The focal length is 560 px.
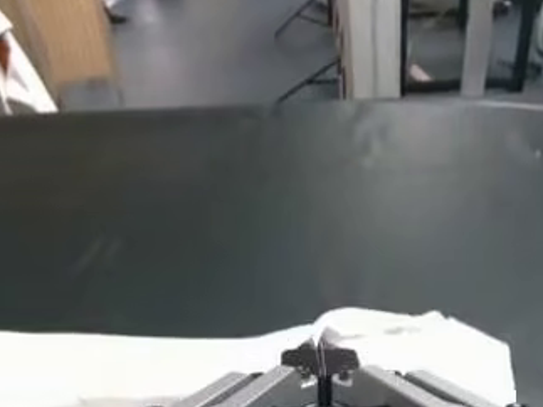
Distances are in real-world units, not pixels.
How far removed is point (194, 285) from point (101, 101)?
2508mm

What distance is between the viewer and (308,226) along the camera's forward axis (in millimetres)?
435

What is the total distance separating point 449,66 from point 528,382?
8.549 ft

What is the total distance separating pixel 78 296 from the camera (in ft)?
1.298

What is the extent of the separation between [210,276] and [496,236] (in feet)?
0.696

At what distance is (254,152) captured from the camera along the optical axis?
54.0 cm

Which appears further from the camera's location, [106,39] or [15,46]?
[106,39]

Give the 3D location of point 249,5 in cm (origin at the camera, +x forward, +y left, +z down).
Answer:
(403.2, 15.5, -141.5)

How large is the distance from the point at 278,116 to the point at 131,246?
0.767 ft

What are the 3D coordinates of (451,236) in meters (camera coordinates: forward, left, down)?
(0.407, -0.134, 0.025)

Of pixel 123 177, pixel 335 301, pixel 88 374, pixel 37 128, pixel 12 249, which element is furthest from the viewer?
pixel 37 128

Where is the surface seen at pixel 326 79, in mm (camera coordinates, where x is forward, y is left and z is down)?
(2635, -264, -582)

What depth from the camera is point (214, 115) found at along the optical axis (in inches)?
24.21

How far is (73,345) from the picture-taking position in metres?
0.338

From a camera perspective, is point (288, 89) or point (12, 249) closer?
point (12, 249)

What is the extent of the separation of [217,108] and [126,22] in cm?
368.0

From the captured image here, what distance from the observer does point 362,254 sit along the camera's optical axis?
0.401 metres

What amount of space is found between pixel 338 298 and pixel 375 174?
0.157 meters

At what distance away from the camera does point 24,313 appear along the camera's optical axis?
0.387 metres

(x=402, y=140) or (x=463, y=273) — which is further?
(x=402, y=140)

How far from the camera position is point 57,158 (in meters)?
0.570

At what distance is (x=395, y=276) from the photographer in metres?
0.379

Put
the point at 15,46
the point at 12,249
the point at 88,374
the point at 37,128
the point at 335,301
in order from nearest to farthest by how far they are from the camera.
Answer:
the point at 88,374
the point at 335,301
the point at 12,249
the point at 37,128
the point at 15,46
